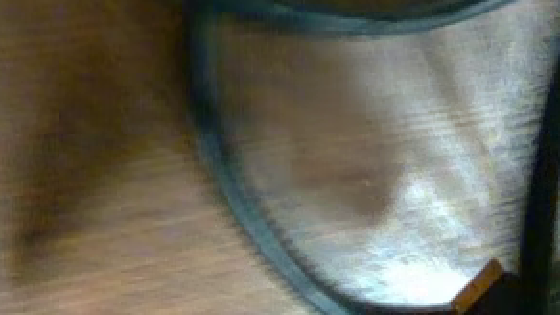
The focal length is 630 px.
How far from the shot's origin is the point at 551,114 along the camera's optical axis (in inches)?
5.03

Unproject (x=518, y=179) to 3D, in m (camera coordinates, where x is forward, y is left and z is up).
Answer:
(0.131, -0.051, -0.005)

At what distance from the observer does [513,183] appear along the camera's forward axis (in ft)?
0.431

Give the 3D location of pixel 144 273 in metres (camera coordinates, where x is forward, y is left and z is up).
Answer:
(0.115, 0.024, -0.021)

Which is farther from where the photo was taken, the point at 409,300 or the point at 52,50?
the point at 409,300

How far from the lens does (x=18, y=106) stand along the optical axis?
99 mm

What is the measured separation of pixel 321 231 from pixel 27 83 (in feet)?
0.193

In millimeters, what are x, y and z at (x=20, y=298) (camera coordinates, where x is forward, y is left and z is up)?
(110, 44, -24)

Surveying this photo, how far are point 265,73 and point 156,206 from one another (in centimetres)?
3.0

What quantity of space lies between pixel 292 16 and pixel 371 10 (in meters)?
0.015

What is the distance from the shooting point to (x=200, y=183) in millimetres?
112

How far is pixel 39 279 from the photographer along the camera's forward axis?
11.0 centimetres

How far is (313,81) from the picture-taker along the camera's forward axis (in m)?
0.111

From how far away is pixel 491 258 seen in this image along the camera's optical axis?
137 mm

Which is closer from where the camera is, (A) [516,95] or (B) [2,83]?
(B) [2,83]

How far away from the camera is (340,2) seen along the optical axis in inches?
4.21

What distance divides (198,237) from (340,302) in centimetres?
3.4

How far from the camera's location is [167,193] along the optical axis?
4.35 inches
